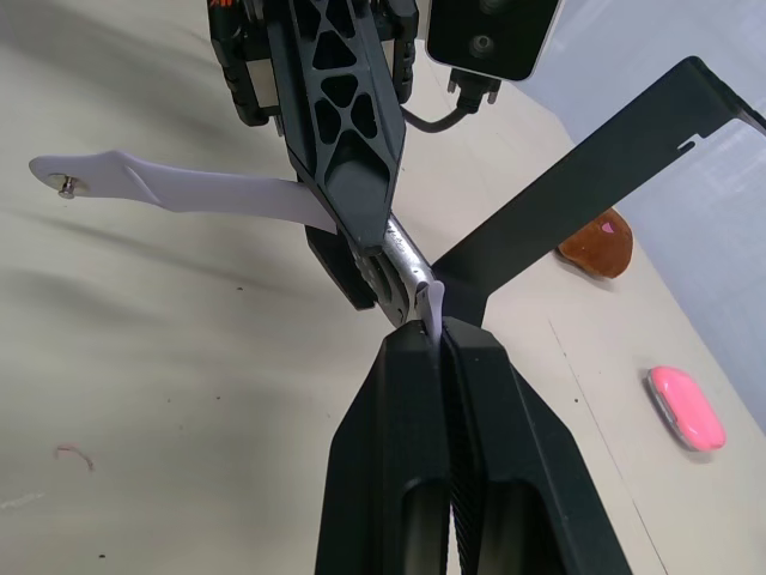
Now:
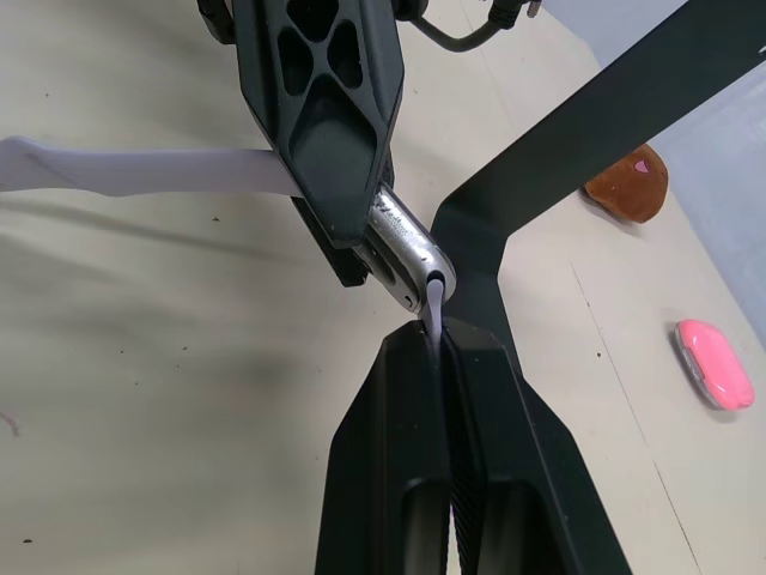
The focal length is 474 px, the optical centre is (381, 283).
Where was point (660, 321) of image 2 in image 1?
[634, 369]
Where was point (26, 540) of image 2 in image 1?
[103, 554]
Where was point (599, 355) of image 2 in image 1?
[576, 400]
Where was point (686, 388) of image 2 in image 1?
[661, 431]
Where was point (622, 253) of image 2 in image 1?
[596, 306]
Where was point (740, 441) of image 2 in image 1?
[716, 481]
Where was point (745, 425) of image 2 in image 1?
[720, 466]
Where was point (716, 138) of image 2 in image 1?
[678, 198]
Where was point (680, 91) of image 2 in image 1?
[620, 177]
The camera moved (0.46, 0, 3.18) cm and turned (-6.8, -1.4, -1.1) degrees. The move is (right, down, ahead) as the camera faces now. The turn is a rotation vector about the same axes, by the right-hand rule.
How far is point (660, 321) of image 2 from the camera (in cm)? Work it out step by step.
Same point in image 1: (634, 369)
Lens distortion: small
Corrected for the turn = (634, 369) rotated by (6.8, 1.4, 1.1) degrees = (644, 318)
Shift in x = 644 - 660 = -16 px
Pixels from centre = 644 - 381 = 263 px
Depth = (focal length * move right - pixels from centre * move ahead) / shift = (474 * 0.46 - 263 * 3.18) / (-16) = (218.04 - 836.34) / (-16) = -618.3 / (-16) = 38.6 cm
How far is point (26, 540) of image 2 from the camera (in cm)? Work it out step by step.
Same point in image 1: (103, 554)
Lens distortion: small
Corrected for the turn = (103, 554) rotated by (6.8, 1.4, 1.1) degrees = (129, 476)
Shift in x = 129 - 26 = 103 px
Pixels from centre = 129 - 381 = -252 px
Depth = (focal length * move right - pixels from centre * move ahead) / shift = (474 * 0.46 - (-252) * 3.18) / 103 = (218.04 - (-801.36)) / 103 = 1019.4 / 103 = 9.9 cm
